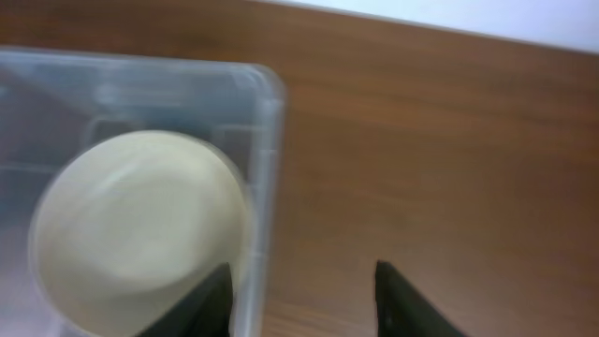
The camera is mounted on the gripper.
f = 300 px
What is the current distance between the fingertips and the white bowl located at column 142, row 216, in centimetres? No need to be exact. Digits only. 32
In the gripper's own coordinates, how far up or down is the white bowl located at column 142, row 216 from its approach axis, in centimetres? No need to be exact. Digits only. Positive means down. 13
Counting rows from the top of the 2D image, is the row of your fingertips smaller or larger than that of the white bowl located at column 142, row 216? larger
